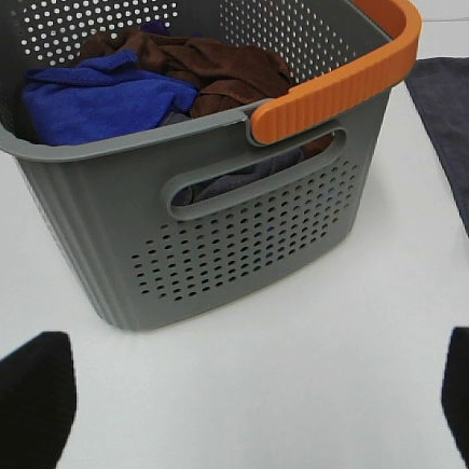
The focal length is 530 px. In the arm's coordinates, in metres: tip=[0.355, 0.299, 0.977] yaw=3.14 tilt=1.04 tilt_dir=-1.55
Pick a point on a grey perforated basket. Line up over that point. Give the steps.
Grey perforated basket: pixel (154, 262)
Spot straight below the gripper: below the picture
Error right in the picture ≈ -0.067 m
Error up in the picture ≈ 0.141 m
Picture right, in the arm's axes = (cos(yaw), sin(yaw)) = (cos(3.14), sin(3.14)) = (-1.000, 0.002)
Picture up, in the arm's axes = (-sin(yaw), cos(yaw)) = (-0.002, -1.000)
Move = error right · picture right + error up · picture up = -0.067 · (-1.000, 0.002) + 0.141 · (-0.002, -1.000) = (0.067, -0.141) m
Goal = tip + move = (0.355, 0.299) + (0.067, -0.141) = (0.422, 0.158) m
Distance to move = √(0.067² + (-0.141)²) = 0.156 m
Lined up before the move (within 0.02 m)? 0.156 ≥ 0.02, so no
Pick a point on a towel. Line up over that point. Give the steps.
Towel: pixel (101, 99)
Spot straight below the gripper: below the picture
Error right in the picture ≈ -0.137 m
Error up in the picture ≈ 0.322 m
Picture right, in the arm's axes = (cos(yaw), sin(yaw)) = (cos(3.14), sin(3.14)) = (-1.000, 0.002)
Picture up, in the arm's axes = (-sin(yaw), cos(yaw)) = (-0.002, -1.000)
Move = error right · picture right + error up · picture up = -0.137 · (-1.000, 0.002) + 0.322 · (-0.002, -1.000) = (0.136, -0.322) m
Goal = tip + move = (0.355, 0.299) + (0.136, -0.322) = (0.491, -0.023) m
Distance to move = √(0.136² + (-0.322)²) = 0.350 m
Lined up before the move (within 0.02 m)? 0.350 ≥ 0.02, so no
